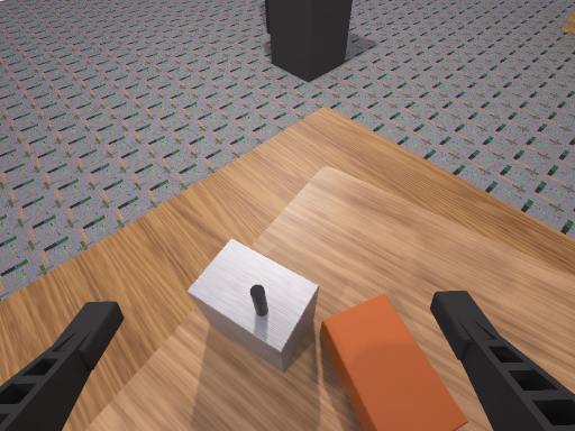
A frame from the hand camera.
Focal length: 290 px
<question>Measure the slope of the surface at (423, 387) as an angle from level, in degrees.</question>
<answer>0</answer>
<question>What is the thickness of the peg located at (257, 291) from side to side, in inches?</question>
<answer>0.3</answer>
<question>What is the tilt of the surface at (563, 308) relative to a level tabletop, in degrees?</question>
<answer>0</answer>
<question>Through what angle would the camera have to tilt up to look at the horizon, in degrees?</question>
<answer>53</answer>
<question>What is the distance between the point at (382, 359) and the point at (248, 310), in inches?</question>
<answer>3.7</answer>
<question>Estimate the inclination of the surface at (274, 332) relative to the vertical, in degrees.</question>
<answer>90</answer>
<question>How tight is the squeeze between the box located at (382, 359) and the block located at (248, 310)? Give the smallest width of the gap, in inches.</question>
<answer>0.4</answer>
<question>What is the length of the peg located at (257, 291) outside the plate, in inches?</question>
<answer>1.2</answer>
